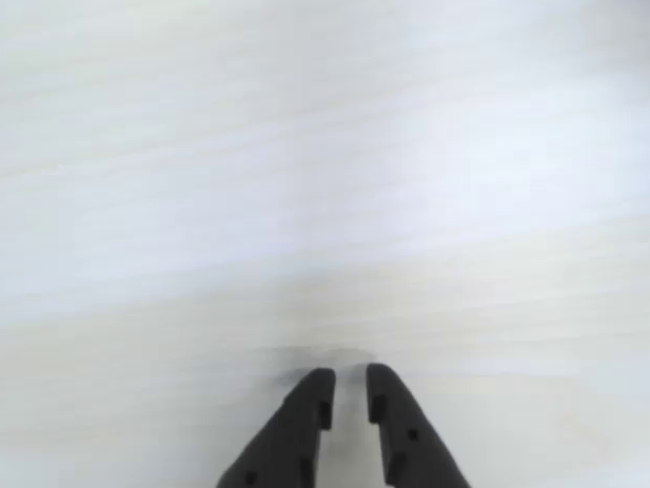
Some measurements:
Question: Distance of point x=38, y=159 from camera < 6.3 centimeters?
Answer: no

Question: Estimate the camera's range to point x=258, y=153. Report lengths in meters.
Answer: 0.129

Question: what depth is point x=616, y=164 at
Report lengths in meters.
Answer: 0.125

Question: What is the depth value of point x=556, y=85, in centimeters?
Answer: 12.7

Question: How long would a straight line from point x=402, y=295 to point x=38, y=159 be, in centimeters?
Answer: 14.2

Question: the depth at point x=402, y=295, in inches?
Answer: 4.9

